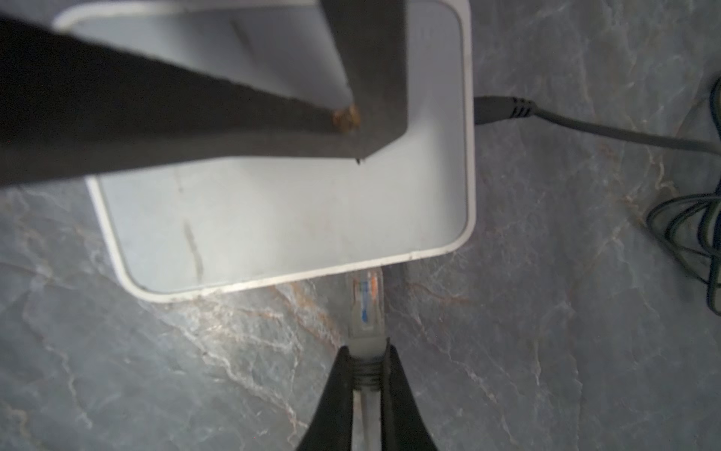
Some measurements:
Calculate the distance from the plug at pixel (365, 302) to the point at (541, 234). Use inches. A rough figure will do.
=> Close to 3 inches.
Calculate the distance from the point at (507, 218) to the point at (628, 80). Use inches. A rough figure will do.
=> Close to 3 inches.
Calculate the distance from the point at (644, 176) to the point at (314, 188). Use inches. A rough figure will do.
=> Close to 6 inches.
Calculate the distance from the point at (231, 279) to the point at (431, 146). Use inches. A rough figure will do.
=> Close to 3 inches.
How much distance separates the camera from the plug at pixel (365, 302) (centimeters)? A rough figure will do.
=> Maybe 8 centimeters.
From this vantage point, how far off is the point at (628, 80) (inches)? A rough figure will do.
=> Its depth is about 4 inches.
